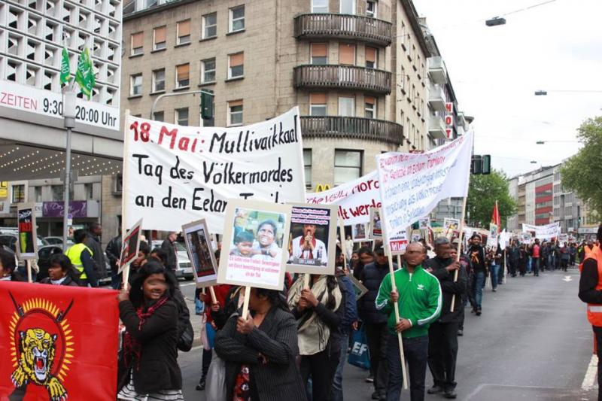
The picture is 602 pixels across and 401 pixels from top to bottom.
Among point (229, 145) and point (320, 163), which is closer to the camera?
point (229, 145)

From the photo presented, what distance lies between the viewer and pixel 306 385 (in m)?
6.24

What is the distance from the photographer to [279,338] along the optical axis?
4578 mm

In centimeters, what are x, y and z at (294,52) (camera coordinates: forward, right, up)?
(3672, -33, 773)

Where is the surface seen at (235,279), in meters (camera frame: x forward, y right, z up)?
(4.65, -0.43, -0.52)

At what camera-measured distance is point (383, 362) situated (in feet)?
26.4

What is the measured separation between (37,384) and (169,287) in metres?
1.47

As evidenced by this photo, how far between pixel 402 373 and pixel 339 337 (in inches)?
33.7

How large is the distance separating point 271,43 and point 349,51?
13.7 ft

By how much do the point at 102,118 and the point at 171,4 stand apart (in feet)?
77.8

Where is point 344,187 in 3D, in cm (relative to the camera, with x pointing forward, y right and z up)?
(1165, 72, 21)

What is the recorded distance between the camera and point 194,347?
36.4 feet

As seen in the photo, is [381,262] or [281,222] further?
[381,262]

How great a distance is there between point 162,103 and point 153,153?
119 feet

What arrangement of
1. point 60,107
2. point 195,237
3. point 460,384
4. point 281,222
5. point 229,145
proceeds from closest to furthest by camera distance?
point 281,222 < point 195,237 < point 229,145 < point 460,384 < point 60,107

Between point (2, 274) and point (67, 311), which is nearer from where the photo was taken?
point (67, 311)

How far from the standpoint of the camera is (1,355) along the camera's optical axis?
575 cm

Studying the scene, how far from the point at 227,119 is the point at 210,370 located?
1364 inches

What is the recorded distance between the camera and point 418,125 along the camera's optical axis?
49688mm

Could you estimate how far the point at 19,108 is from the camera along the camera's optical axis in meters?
16.8

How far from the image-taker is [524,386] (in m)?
8.45

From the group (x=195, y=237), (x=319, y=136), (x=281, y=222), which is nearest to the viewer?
(x=281, y=222)

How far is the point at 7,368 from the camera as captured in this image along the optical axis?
5.68m
